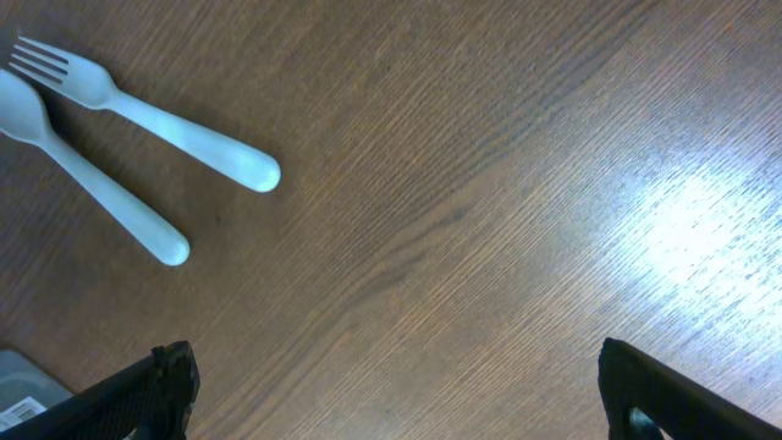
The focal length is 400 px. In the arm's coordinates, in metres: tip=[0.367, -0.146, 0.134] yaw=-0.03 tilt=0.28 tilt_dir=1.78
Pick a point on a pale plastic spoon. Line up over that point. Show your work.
Pale plastic spoon: at (26, 126)
Spot straight below the gripper: (404, 241)
Error right in the image ≈ -0.222 m
Error up in the image ≈ 0.065 m
Image right, in the arm's axes = (cos(yaw), sin(yaw)) = (cos(-0.03), sin(-0.03)) = (1.000, -0.030)
Image up, in the arm's axes = (-sin(yaw), cos(yaw)) = (0.030, 1.000)
Move = error right × image right + error up × image up = -0.222 × (1.000, -0.030) + 0.065 × (0.030, 1.000) = (-0.220, 0.072) m
Goal = tip + move = (0.367, -0.146) + (-0.220, 0.072) = (0.147, -0.074) m
Distance to move = √((-0.220)² + 0.072²) = 0.231 m
Lined up to begin with (within 0.02 m)? 0.231 ≥ 0.02, so no
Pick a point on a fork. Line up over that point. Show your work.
Fork: at (82, 81)
Spot straight below the gripper: (404, 241)
Error right in the image ≈ -0.185 m
Error up in the image ≈ 0.090 m
Image right, in the arm's axes = (cos(yaw), sin(yaw)) = (cos(-0.03), sin(-0.03)) = (1.000, -0.030)
Image up, in the arm's axes = (-sin(yaw), cos(yaw)) = (0.030, 1.000)
Move = error right × image right + error up × image up = -0.185 × (1.000, -0.030) + 0.090 × (0.030, 1.000) = (-0.182, 0.096) m
Goal = tip + move = (0.367, -0.146) + (-0.182, 0.096) = (0.185, -0.050) m
Distance to move = √((-0.182)² + 0.096²) = 0.206 m
Lined up to begin with (within 0.02 m)? 0.206 ≥ 0.02, so no
